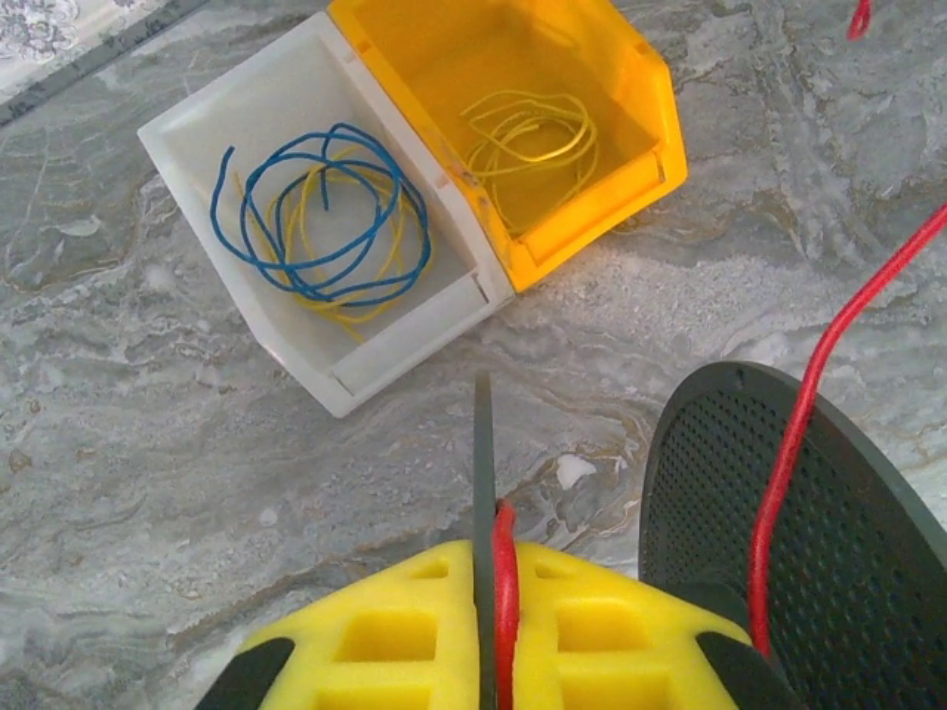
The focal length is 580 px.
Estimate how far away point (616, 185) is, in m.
0.317
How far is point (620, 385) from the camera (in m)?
0.339
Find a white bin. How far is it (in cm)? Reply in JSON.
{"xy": [307, 82], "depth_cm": 32.6}
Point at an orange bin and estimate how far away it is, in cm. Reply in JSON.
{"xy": [441, 55], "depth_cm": 37.6}
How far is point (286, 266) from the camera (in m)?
0.279
